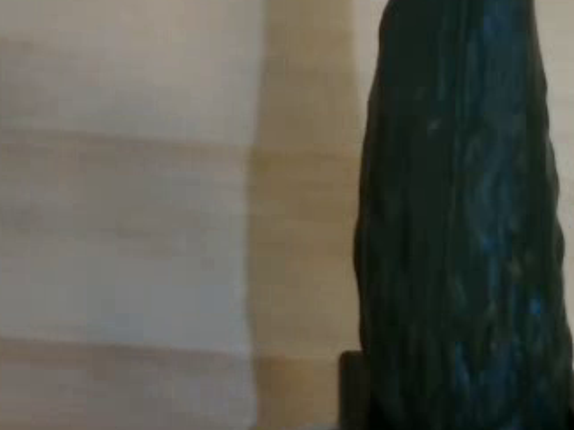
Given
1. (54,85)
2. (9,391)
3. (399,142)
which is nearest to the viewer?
(399,142)

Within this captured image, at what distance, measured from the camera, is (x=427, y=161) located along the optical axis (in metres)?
0.15

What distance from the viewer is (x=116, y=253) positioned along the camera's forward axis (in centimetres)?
23.2

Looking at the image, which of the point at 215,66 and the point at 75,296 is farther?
the point at 215,66

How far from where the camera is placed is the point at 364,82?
0.25 meters

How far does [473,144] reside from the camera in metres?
0.15

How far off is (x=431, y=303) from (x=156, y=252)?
97 mm

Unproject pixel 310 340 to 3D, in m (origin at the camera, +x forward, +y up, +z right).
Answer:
(0.232, -0.027, 0.005)

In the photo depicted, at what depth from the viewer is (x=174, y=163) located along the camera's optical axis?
0.24 meters

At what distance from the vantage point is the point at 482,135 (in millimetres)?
152

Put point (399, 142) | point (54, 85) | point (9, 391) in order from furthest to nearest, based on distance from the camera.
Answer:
point (54, 85)
point (9, 391)
point (399, 142)

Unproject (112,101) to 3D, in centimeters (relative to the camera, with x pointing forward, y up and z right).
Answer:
(24.4, 2.6, -4.0)

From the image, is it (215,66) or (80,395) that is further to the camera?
(215,66)

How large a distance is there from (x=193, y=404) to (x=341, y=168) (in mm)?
64

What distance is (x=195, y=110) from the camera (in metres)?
0.25

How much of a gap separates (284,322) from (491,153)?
0.300ft

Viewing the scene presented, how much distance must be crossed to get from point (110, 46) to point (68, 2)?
15 mm

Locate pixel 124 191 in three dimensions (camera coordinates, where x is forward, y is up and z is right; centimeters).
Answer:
(23.7, 0.5, -3.6)

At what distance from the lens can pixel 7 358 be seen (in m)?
0.22

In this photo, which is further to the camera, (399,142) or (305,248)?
(305,248)

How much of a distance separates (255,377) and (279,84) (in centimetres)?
7.0

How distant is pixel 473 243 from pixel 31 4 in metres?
0.14

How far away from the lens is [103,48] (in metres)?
0.25
